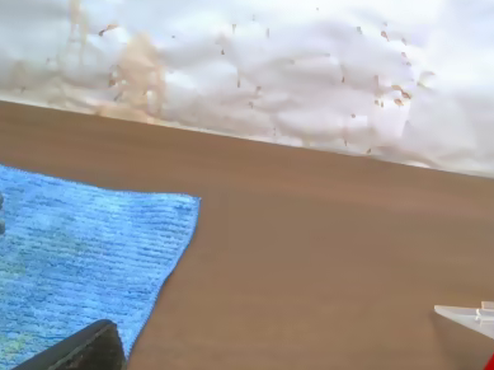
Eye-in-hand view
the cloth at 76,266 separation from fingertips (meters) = 0.284
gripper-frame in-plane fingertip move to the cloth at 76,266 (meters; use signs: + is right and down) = [-0.187, 0.119]
